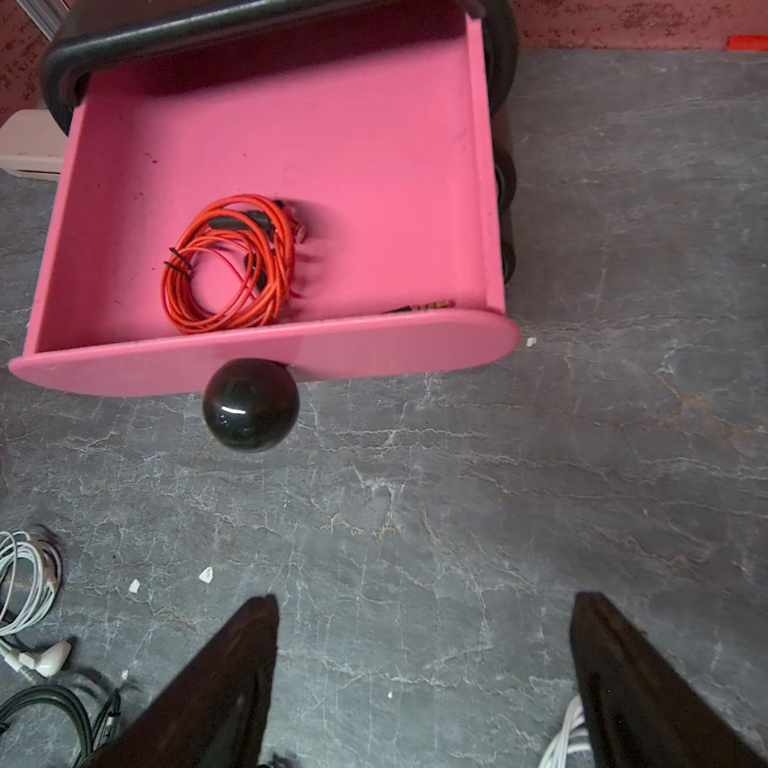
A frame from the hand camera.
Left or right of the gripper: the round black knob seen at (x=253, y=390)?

left

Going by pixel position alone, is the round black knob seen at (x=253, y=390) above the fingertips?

yes

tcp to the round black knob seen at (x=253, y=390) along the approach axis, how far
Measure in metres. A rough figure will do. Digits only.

0.06

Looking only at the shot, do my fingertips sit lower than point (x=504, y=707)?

no

